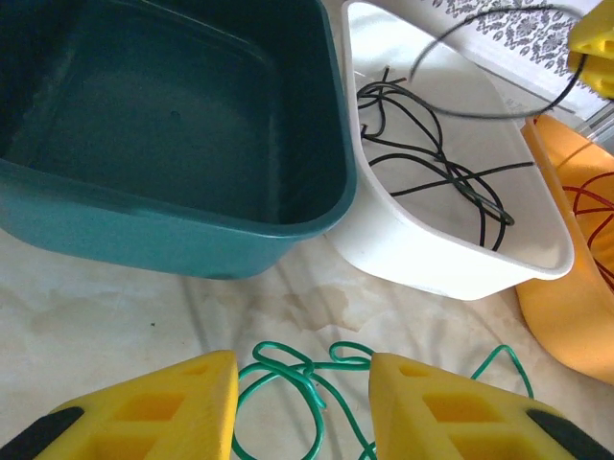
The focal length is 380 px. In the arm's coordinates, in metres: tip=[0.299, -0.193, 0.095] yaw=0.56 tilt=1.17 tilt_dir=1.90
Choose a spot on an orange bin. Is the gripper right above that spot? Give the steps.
Orange bin: at (568, 310)
Spot straight below the gripper: (208, 428)
Error right in the picture ~ 0.213 m
Error up in the picture ~ 0.079 m
Picture right, in the arm's axes = (cos(yaw), sin(yaw)) = (cos(0.56), sin(0.56)) = (0.847, 0.531)
Picture up, in the arm's axes = (-sin(yaw), cos(yaw)) = (-0.531, 0.847)
Move = error right * picture right + error up * picture up = 0.213 * (0.847, 0.531) + 0.079 * (-0.531, 0.847) = (0.138, 0.180) m
Goal = tip + move = (0.299, -0.193) + (0.138, 0.180) = (0.437, -0.013) m
Length of the move = sqrt(0.138**2 + 0.180**2) = 0.227 m
Lined up (within 0.02 m)? 0.227 >= 0.02, so no
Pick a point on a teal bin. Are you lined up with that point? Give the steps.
Teal bin: at (176, 133)
Spot straight below the gripper: (208, 428)
Error right in the picture ~ -0.046 m
Error up in the picture ~ 0.155 m
Picture right, in the arm's axes = (cos(yaw), sin(yaw)) = (cos(0.56), sin(0.56)) = (0.847, 0.531)
Picture up, in the arm's axes = (-sin(yaw), cos(yaw)) = (-0.531, 0.847)
Move = error right * picture right + error up * picture up = -0.046 * (0.847, 0.531) + 0.155 * (-0.531, 0.847) = (-0.121, 0.107) m
Goal = tip + move = (0.299, -0.193) + (-0.121, 0.107) = (0.178, -0.086) m
Length of the move = sqrt((-0.121)**2 + 0.107**2) = 0.162 m
Lined up (within 0.02 m)? 0.162 >= 0.02, so no
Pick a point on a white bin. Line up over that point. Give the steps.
White bin: at (416, 240)
Spot straight below the gripper: (208, 428)
Error right in the picture ~ 0.074 m
Error up in the picture ~ 0.081 m
Picture right, in the arm's axes = (cos(yaw), sin(yaw)) = (cos(0.56), sin(0.56)) = (0.847, 0.531)
Picture up, in the arm's axes = (-sin(yaw), cos(yaw)) = (-0.531, 0.847)
Move = error right * picture right + error up * picture up = 0.074 * (0.847, 0.531) + 0.081 * (-0.531, 0.847) = (0.020, 0.108) m
Goal = tip + move = (0.299, -0.193) + (0.020, 0.108) = (0.319, -0.085) m
Length of the move = sqrt(0.020**2 + 0.108**2) = 0.110 m
Lined up before the move (within 0.02 m)? 0.110 >= 0.02, so no
